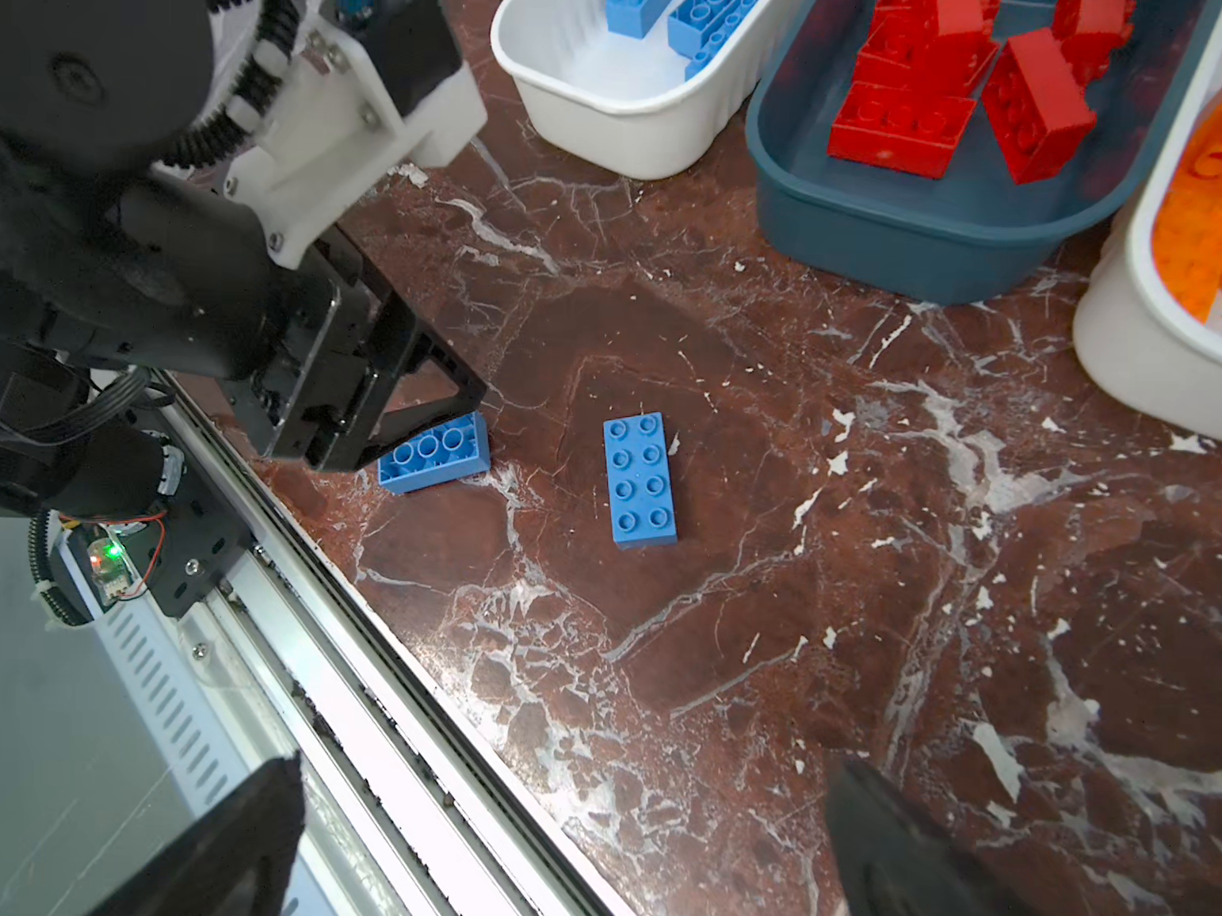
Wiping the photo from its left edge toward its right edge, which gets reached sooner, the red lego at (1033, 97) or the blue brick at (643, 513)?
the blue brick

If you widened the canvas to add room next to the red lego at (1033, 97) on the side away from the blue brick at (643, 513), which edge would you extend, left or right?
right

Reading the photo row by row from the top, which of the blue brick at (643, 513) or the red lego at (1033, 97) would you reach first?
the red lego

